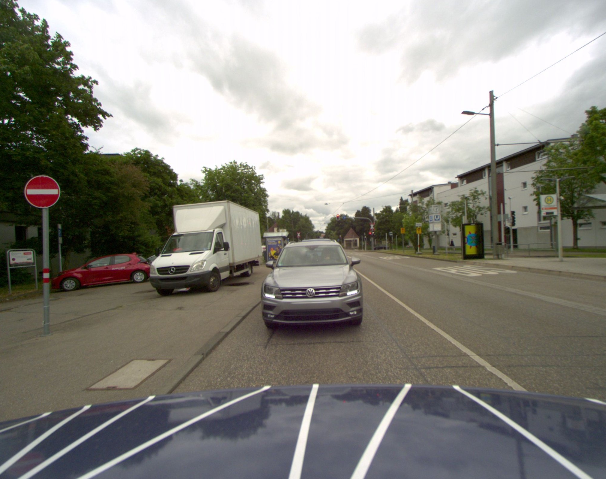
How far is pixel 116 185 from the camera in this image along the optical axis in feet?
54.5

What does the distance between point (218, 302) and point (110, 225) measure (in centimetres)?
1251

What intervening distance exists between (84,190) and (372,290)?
601 inches

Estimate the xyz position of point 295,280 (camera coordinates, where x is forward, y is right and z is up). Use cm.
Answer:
(484, -12, -74)

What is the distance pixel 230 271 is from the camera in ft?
40.9

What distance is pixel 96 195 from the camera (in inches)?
599

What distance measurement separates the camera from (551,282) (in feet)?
29.4

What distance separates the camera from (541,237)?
1088 inches

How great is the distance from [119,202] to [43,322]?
1120 centimetres

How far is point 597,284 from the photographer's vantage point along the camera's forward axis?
8119mm

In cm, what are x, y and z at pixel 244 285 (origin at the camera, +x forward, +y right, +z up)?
(1204, -251, -201)

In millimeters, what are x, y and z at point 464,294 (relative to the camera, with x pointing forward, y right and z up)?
(8117, 5001, -1688)

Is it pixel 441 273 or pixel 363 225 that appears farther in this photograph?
pixel 363 225

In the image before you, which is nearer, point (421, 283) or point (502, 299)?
point (502, 299)

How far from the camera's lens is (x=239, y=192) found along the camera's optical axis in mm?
47665

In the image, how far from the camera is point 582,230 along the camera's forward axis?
24213 mm

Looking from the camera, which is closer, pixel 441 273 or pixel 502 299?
pixel 502 299

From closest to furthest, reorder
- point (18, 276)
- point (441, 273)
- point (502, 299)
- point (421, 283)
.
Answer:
point (502, 299) < point (421, 283) < point (441, 273) < point (18, 276)

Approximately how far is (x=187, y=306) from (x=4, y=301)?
29.9 feet

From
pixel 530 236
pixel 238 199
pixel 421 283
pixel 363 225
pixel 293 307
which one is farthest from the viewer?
pixel 363 225

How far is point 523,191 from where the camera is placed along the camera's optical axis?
29.6 metres

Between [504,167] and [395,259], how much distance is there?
2037 centimetres

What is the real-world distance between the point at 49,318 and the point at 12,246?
45.1 feet
